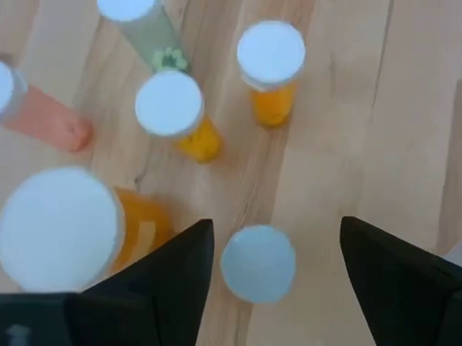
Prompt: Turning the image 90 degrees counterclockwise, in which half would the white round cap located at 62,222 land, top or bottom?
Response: Bottom

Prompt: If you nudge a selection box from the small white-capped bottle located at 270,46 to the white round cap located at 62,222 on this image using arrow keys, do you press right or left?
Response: Left

